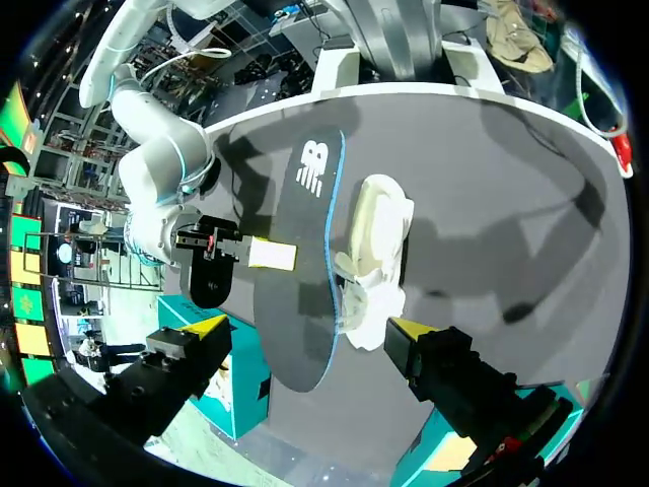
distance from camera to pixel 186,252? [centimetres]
21.8 cm.

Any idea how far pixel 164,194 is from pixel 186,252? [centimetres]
14.8 cm.

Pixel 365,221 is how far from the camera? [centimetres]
35.1 cm.

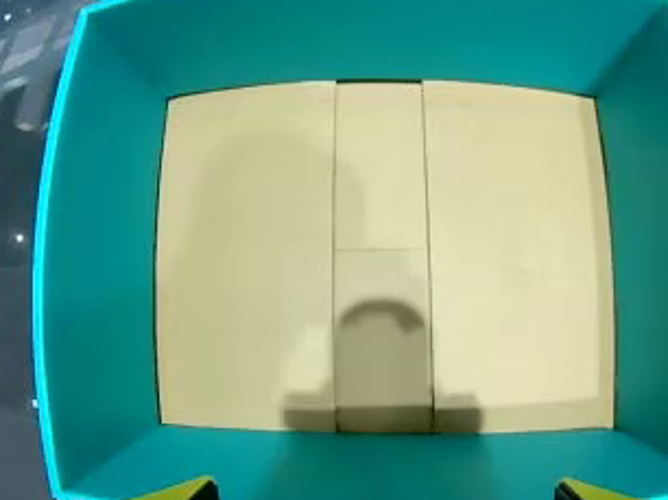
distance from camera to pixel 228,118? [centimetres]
35.8 cm.

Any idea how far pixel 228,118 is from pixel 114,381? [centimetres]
21.4 cm.

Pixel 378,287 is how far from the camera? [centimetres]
32.6 cm.

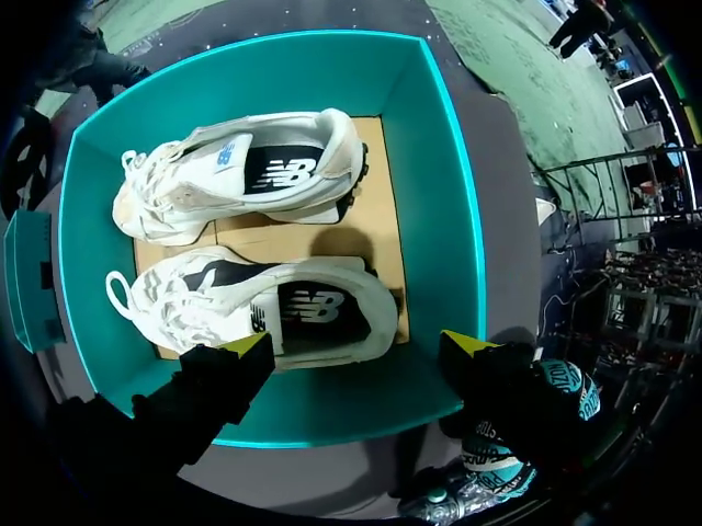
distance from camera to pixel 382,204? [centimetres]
26.0 cm.

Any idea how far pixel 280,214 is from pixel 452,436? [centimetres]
45.9 cm.

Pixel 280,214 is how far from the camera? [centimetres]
21.8 cm.

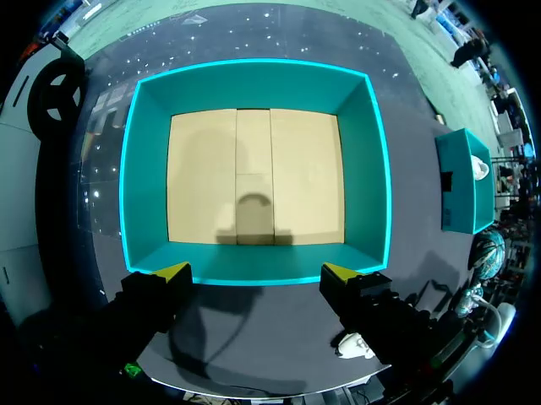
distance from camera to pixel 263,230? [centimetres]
32.8 cm.

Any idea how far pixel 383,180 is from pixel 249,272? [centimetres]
21.7 cm.

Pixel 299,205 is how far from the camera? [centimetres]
33.1 cm.

